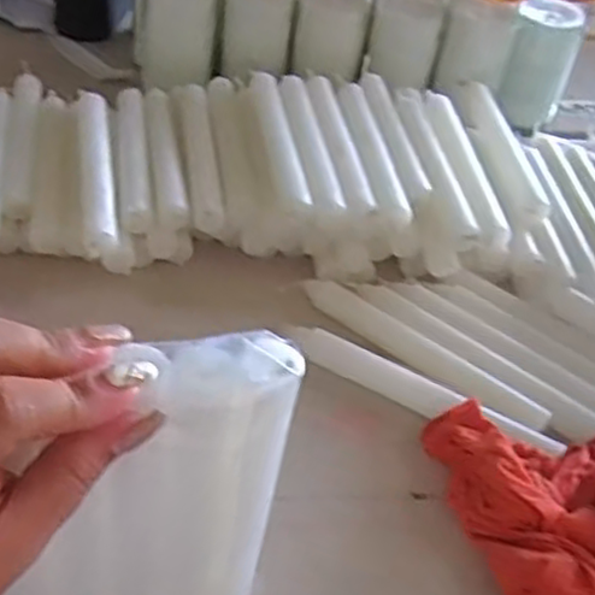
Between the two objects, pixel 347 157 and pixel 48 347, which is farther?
pixel 347 157

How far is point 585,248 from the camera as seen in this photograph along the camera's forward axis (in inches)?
25.30

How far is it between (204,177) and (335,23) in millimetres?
285

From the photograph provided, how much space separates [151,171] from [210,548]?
14.82 inches

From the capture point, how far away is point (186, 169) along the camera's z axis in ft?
2.09

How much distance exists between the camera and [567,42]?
85.5 cm

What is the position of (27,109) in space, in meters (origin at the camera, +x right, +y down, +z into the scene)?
(-0.233, -0.161, 0.712)

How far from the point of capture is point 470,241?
1.925 feet

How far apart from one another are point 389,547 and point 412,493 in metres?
0.04

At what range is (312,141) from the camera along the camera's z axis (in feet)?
2.10

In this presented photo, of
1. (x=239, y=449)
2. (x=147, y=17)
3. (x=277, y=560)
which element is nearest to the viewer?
(x=239, y=449)

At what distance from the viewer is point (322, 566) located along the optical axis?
17.43 inches

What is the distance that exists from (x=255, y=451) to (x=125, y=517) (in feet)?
0.19

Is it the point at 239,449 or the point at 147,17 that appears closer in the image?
the point at 239,449

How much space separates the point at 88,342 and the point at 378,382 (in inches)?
12.48

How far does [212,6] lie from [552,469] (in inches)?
21.07

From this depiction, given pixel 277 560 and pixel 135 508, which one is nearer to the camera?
pixel 135 508

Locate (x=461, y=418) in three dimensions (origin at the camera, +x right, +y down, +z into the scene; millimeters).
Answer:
(103, 76, 504)

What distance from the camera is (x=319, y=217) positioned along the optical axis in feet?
1.92

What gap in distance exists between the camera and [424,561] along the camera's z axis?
17.89 inches

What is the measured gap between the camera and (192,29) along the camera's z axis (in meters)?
0.80

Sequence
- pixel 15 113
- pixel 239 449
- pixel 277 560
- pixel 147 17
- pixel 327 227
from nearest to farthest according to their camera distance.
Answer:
pixel 239 449 → pixel 277 560 → pixel 327 227 → pixel 15 113 → pixel 147 17

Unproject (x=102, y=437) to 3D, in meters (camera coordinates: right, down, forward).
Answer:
(-0.059, 0.042, 0.239)
